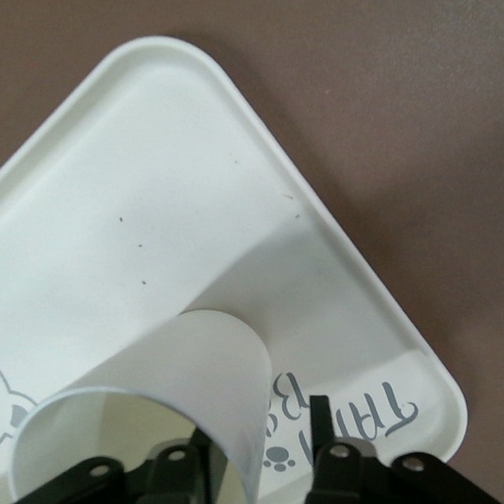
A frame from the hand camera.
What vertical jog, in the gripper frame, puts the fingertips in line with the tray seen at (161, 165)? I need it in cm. up 9.9
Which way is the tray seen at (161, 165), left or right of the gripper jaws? left
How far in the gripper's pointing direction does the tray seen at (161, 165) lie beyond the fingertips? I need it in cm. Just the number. 2.8
